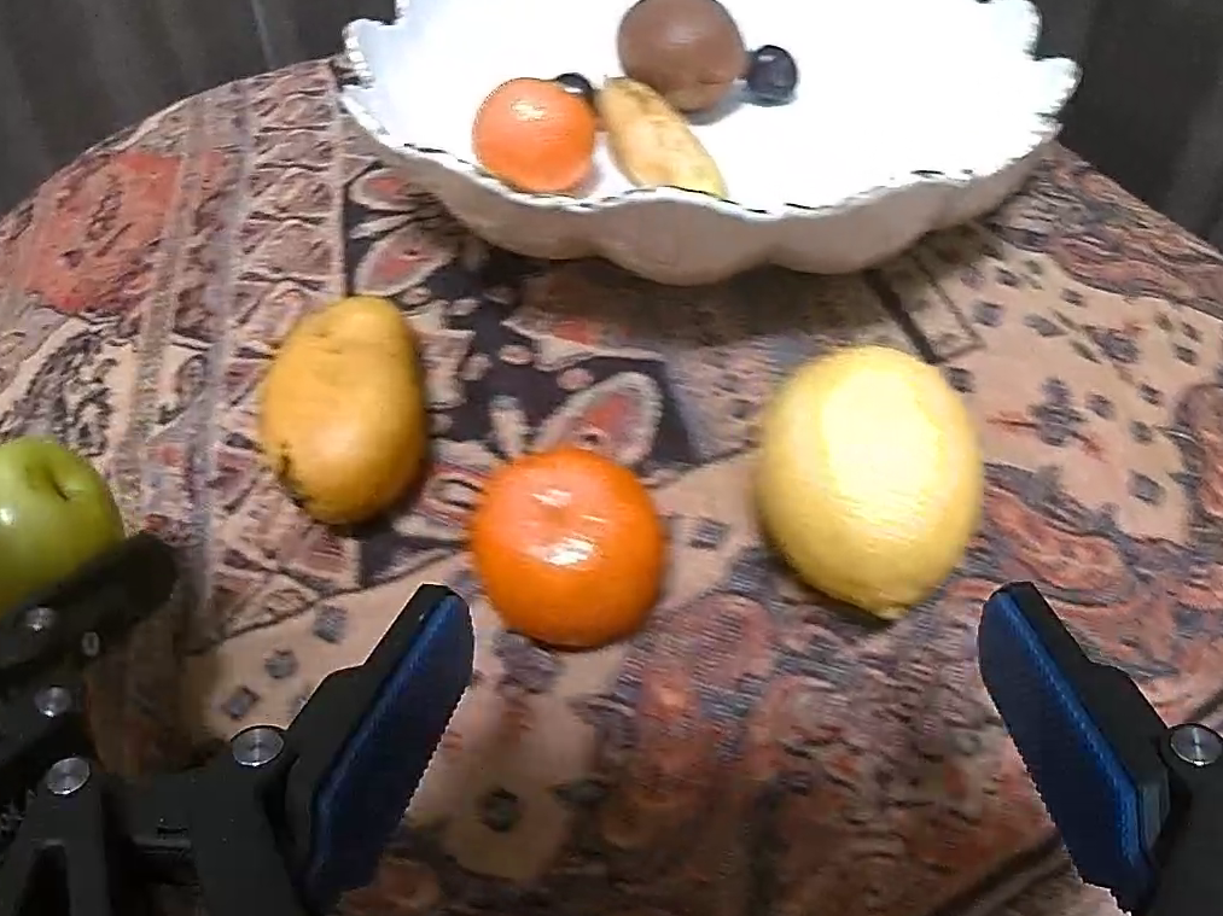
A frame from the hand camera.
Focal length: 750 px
If x were measured leftward from the right edge, which of the white scalloped bowl @ (925, 109) and the image centre would have the higher x, the centre or the object? -> the centre
Of the two sideways gaps around the white scalloped bowl @ (925, 109), is the gap to the left border the larger one? -> yes
